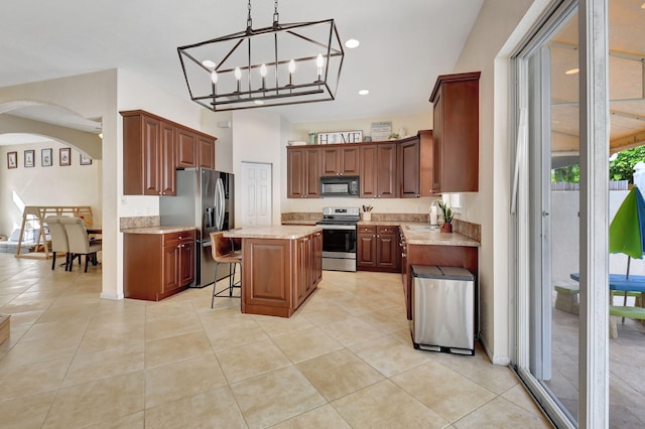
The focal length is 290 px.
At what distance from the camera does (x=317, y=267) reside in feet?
13.6

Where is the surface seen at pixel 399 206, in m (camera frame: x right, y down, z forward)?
(1.55, -0.15, 5.76)

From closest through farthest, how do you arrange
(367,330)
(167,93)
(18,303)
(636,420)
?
(636,420), (367,330), (18,303), (167,93)

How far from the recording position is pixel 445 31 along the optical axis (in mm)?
2965

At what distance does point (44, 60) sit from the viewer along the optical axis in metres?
3.57

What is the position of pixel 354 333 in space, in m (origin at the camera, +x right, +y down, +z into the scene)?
(0.31, 1.15, 2.76)

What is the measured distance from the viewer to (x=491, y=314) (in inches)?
89.7

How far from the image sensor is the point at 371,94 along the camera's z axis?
470cm

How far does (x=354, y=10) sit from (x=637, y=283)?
2.81 metres

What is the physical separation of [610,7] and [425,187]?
137 inches

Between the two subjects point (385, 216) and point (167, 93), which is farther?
point (385, 216)

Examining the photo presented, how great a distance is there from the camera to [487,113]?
2416mm

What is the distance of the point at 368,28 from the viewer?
9.64 feet

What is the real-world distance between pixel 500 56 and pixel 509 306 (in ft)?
6.26

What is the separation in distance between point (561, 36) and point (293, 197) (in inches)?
190

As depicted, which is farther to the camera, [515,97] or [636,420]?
[515,97]

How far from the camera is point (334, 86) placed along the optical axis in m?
4.41

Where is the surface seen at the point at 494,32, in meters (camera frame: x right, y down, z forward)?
(1.36, -1.43, 2.27)

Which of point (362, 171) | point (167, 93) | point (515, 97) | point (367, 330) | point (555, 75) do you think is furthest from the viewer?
point (362, 171)

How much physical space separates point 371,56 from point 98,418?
161 inches

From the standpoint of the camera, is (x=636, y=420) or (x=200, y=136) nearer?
(x=636, y=420)

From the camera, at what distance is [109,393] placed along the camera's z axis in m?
1.87

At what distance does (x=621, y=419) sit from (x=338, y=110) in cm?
518
